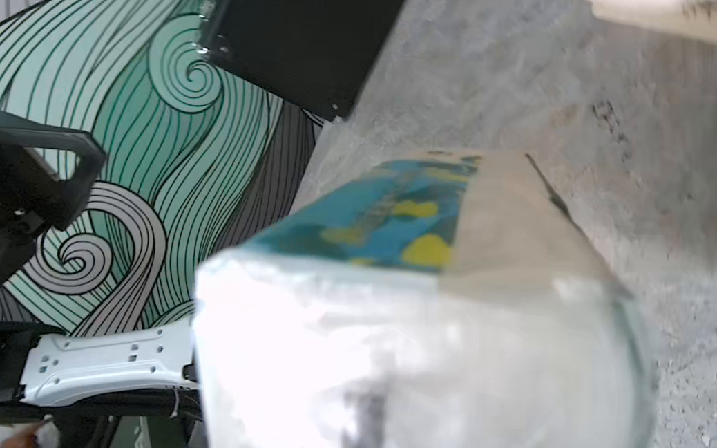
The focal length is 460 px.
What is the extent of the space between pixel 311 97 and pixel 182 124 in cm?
20.6

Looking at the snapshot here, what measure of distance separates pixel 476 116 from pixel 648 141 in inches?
7.30

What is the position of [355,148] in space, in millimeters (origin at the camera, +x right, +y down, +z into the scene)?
(-1, -99, 651)

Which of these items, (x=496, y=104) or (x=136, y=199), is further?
(x=136, y=199)

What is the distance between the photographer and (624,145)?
1.114 ft

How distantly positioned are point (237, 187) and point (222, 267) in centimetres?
73.2

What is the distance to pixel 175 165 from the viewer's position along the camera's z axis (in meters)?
0.719

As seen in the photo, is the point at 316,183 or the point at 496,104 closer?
the point at 496,104

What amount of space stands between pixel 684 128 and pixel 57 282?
0.771m

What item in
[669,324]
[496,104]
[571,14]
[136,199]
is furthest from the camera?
[136,199]

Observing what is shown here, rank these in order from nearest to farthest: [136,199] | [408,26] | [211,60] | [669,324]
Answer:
[669,324] < [211,60] < [408,26] < [136,199]

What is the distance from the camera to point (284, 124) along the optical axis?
0.767 m

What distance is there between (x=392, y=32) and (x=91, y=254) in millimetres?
522

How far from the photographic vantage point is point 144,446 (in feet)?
2.644

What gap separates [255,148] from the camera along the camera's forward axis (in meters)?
0.761

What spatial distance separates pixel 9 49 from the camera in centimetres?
60.1

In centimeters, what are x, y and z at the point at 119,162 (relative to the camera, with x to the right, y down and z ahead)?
(-33.1, -8.1, 68.7)

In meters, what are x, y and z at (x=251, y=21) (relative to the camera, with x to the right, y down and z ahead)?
(-0.123, -0.225, 0.559)

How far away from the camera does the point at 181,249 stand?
0.761 meters

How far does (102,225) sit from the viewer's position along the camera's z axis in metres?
0.703

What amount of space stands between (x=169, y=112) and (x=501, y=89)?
0.476m

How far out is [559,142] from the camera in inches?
15.23

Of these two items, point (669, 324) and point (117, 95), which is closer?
point (669, 324)
